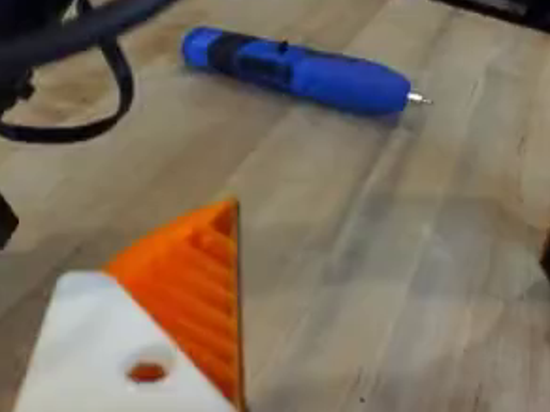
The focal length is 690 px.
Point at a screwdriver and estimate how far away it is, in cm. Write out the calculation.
Location: (353, 83)
Edges: (183, 42), (426, 103)
Size in pixels = sqrt((426 - 183)^2 + (103 - 42)^2) = 251 px
Actual size: about 23.3 cm
Distance = focal length * actual size / size in pixels = 690 * 23.3 / 251 = 64.1 cm
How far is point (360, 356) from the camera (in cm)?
37.9
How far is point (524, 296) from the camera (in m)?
0.436
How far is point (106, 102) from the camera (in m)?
0.568
